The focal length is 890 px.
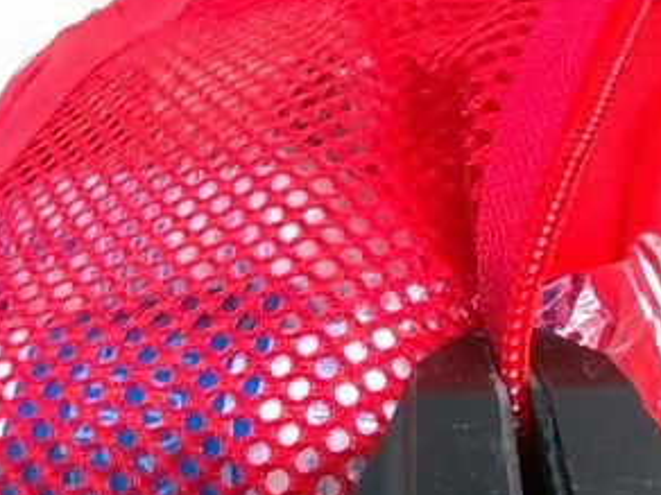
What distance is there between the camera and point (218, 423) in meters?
0.10

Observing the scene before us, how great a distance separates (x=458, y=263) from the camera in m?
0.10

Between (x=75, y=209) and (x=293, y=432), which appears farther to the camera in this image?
(x=75, y=209)

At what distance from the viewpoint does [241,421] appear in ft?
0.32

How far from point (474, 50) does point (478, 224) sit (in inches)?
1.41

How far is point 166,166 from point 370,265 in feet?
0.13

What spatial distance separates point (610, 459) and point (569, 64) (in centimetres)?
6.4

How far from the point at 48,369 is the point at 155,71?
5.8cm

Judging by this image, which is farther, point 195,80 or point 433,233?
point 195,80

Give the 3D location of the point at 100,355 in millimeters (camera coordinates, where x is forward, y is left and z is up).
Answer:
(112, 28, -14)

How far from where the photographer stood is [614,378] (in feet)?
0.25

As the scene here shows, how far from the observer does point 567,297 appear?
108mm

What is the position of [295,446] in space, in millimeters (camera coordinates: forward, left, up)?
(95, 3, -21)

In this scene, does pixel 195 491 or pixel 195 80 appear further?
pixel 195 80

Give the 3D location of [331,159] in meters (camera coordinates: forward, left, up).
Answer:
(0.120, -0.001, 0.012)

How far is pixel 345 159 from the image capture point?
12.0 cm

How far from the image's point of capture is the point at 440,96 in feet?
0.41

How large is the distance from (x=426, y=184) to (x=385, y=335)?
0.078 ft

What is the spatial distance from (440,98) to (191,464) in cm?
6.1

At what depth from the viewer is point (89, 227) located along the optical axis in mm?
129

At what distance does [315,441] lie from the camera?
9.4 cm
